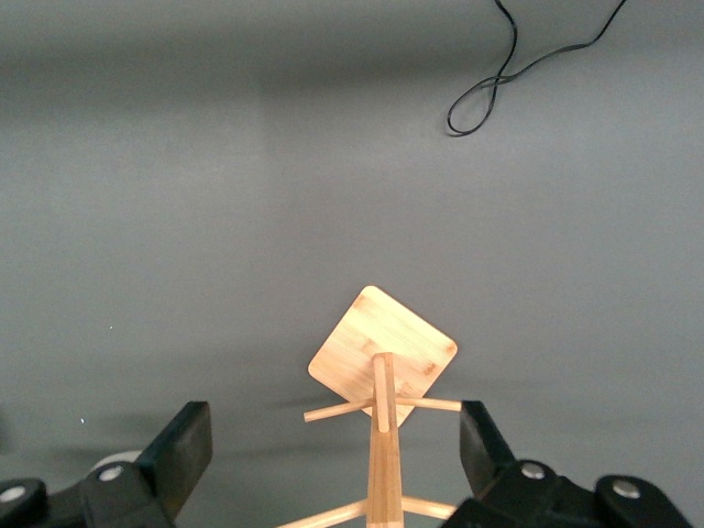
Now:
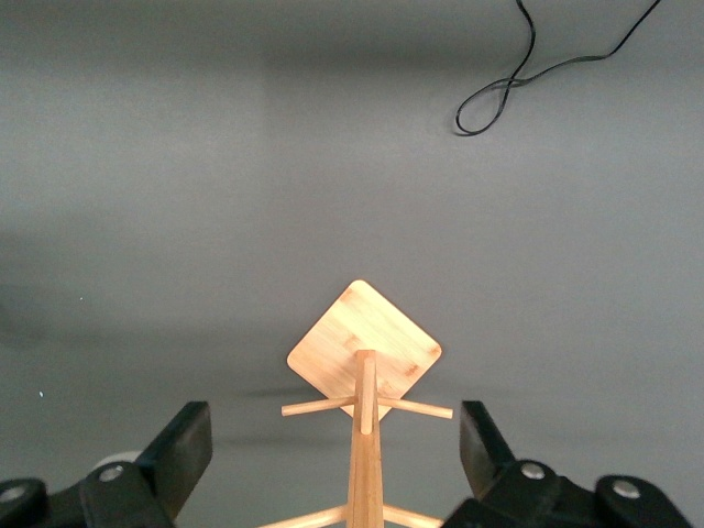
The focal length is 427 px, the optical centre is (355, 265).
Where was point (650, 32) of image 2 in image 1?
[632, 15]
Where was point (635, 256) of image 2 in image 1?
[642, 237]
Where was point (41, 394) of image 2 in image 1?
[82, 421]
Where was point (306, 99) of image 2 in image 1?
[302, 118]
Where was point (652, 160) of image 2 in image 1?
[649, 139]
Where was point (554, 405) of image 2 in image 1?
[576, 392]
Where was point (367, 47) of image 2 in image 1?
[356, 63]
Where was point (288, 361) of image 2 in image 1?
[309, 370]
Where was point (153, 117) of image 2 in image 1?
[161, 150]
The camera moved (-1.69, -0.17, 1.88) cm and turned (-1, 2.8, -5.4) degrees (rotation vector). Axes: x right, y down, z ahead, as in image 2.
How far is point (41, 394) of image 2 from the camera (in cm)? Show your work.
Same point in image 1: (82, 421)
Lens distortion: small
Without the rotation = (82, 421) rotated by (1, -2.8, 5.4) degrees = (40, 390)
Parallax in y = 390 − 394 = -4 px, too small to triangulate
Depth by eye ≈ 61.9 cm
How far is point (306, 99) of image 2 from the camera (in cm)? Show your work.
Same point in image 1: (302, 118)
Lens distortion: small
Without the rotation = (302, 118) rotated by (1, -2.8, 5.4) degrees = (295, 103)
Parallax in x = 295 − 306 = -11 px
Pixels from centre = 295 − 355 = -60 px
Depth = (focal length × move right − pixels from centre × move ahead) ÷ parallax = (427 × (-1.69) − (-60) × 1.88) ÷ (-11) = (-721.63 − (-112.8)) ÷ (-11) = -608.83 ÷ (-11) = 55.3 cm
